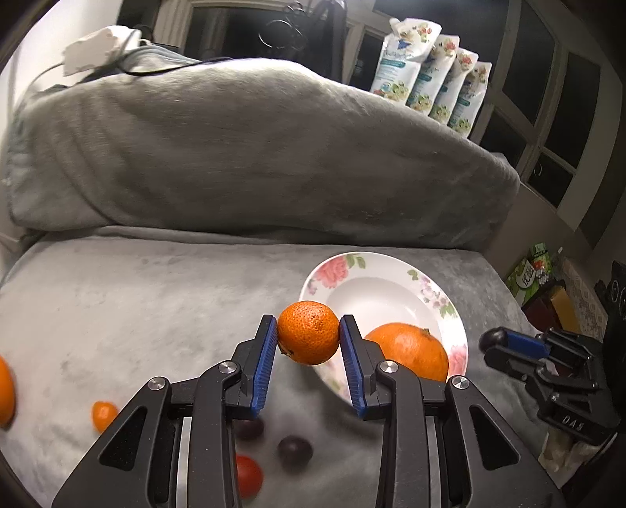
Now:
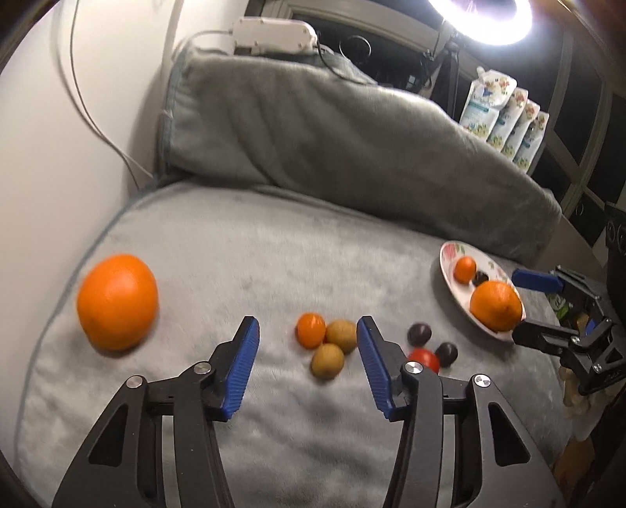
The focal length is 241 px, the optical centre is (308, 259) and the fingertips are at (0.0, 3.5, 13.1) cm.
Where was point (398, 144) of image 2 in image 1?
[224, 134]
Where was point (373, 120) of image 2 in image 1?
[180, 113]
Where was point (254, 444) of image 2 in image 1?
out of view
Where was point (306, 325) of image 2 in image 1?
[97, 413]
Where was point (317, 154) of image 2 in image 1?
[134, 178]
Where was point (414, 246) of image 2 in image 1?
[281, 270]
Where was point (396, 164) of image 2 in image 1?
[230, 163]
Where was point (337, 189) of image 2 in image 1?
[175, 212]
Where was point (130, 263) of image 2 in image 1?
out of view
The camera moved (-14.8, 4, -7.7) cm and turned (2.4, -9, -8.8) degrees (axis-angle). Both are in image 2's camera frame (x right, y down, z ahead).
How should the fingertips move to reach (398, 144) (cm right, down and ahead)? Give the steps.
Same point in image 1: (224, 134)
Lens distortion: too large to triangulate
Depth ≈ 28.0 cm
Right of the camera ≈ 12.0 cm
Down from the camera ≈ -15.4 cm
Offset = (right, down, depth) - fingertips = (12.0, -15.4, 28.0) - (0.0, 3.5, 13.1) = (12.0, -18.9, 14.9) cm
If I closed now, would that point be between the fingertips? no
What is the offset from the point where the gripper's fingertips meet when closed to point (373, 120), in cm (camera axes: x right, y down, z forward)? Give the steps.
Same point in image 1: (180, 113)
Lens distortion: too large to triangulate
Depth ≈ 26.1 cm
Right of the camera ≈ 8.2 cm
Down from the camera ≈ -17.7 cm
Offset = (right, down, depth) - fingertips = (8.2, -17.7, 26.1) - (0.0, 3.5, 13.1) = (8.2, -21.2, 13.0) cm
If I closed now, would that point be between the fingertips? no
